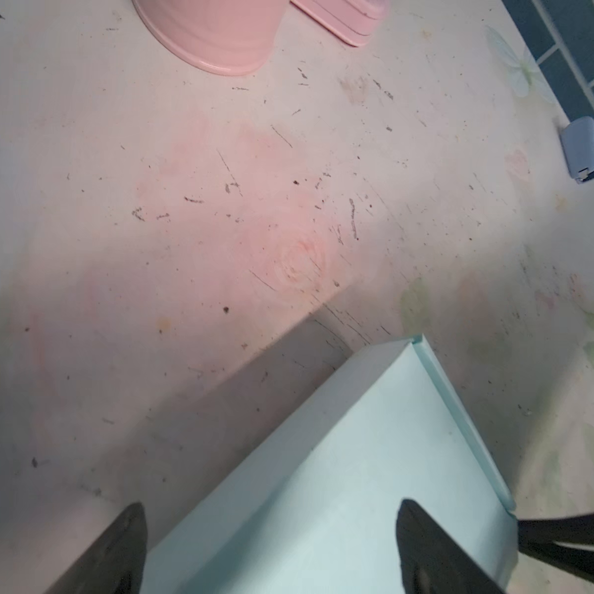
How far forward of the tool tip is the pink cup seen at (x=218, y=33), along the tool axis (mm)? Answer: 175 millimeters
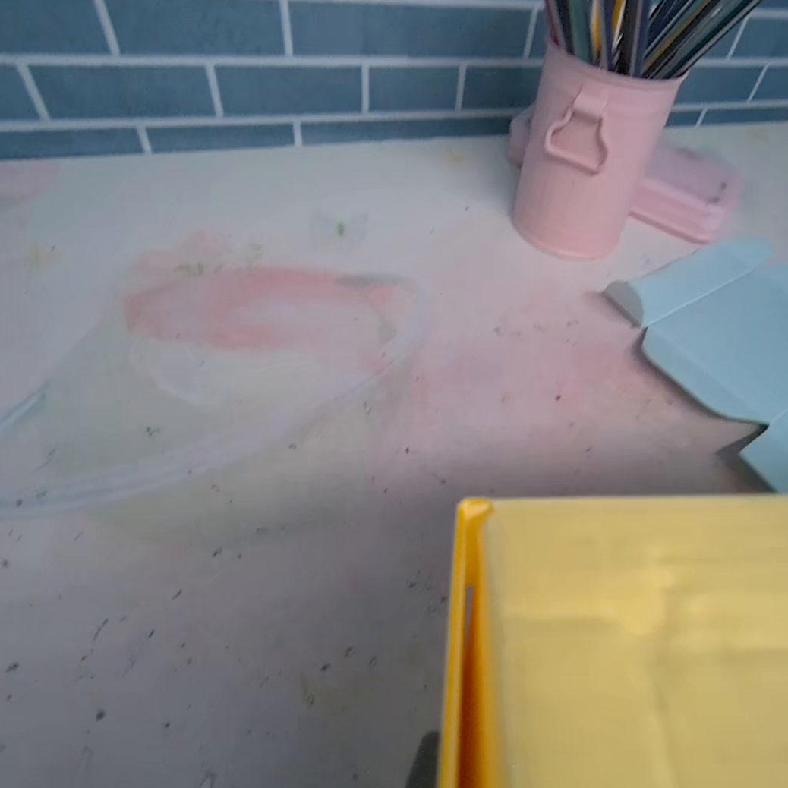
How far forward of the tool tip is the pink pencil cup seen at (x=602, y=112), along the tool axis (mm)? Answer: 318 millimeters
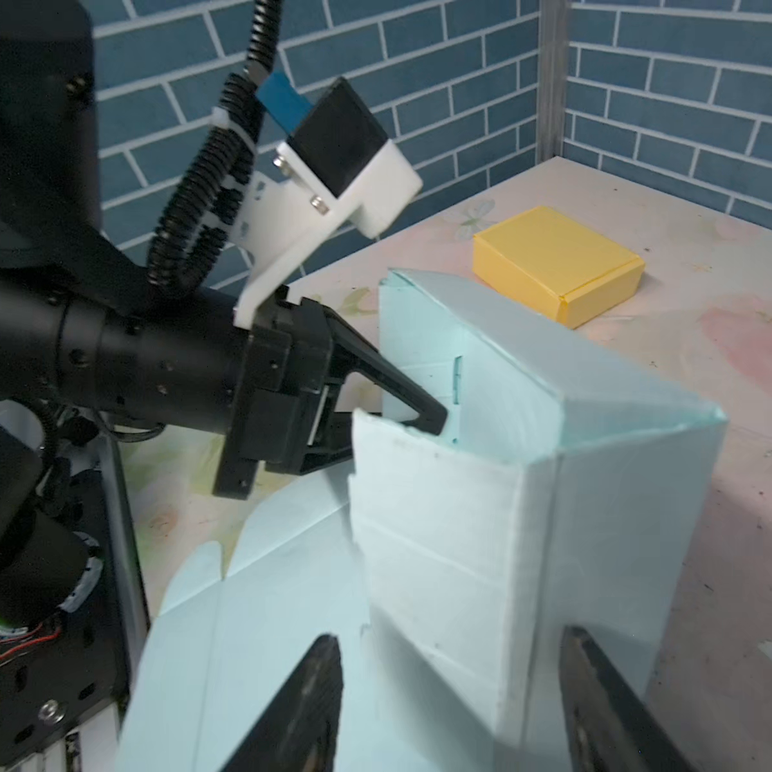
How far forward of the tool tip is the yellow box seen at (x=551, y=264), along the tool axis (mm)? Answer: 393 millimeters
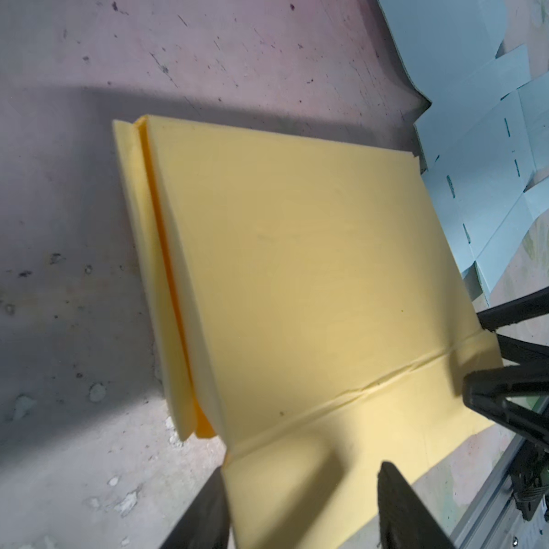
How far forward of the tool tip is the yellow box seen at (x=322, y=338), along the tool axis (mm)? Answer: 30 millimeters
